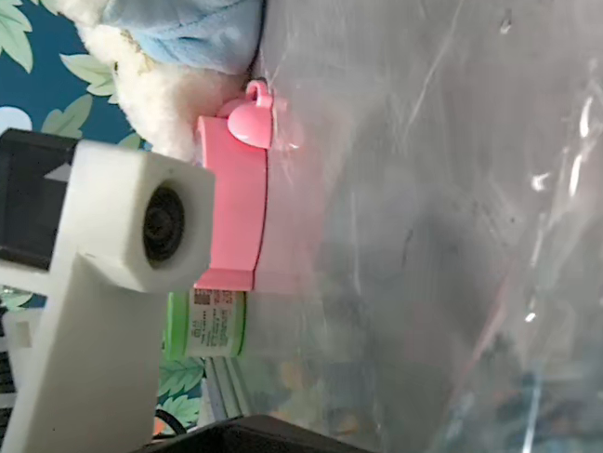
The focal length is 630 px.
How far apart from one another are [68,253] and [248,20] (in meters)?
0.332

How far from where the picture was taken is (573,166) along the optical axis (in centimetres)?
13.2

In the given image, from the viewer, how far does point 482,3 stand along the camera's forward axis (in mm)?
175

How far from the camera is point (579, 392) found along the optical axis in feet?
0.396

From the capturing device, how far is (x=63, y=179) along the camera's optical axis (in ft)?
0.491

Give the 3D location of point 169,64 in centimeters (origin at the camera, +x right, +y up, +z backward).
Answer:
(-8.4, 9.6, -44.1)

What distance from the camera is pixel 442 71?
193mm

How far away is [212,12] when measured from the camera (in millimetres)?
431

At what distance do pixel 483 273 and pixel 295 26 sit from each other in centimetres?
23.8

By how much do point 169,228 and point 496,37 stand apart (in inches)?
3.72

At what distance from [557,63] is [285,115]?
242 millimetres

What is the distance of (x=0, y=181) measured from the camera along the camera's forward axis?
152mm

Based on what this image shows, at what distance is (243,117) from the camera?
41.5 centimetres

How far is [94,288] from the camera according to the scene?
14.9cm

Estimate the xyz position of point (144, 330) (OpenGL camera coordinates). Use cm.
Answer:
(-4.0, -2.6, -16.1)

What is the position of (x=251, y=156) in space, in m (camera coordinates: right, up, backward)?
(-0.030, 0.039, -0.418)
